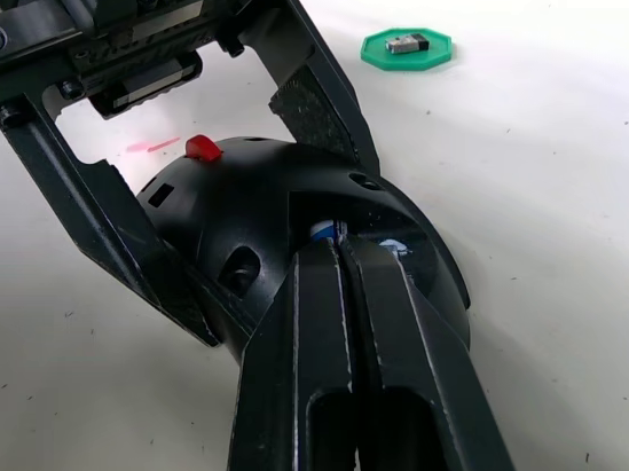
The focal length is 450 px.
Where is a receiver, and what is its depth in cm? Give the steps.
Pixel: (409, 44)
Edge pixels: (388, 47), (426, 40)
Size in pixels = √((426 − 388)² + (47 − 40)²) = 39 px
Physical size ≈ 2.0 cm
Distance from the camera = focal length × physical size ÷ size in pixels = 450 × 2.0 ÷ 39 = 23.1 cm
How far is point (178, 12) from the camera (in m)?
0.11
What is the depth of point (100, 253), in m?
0.10
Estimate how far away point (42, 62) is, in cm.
9.9
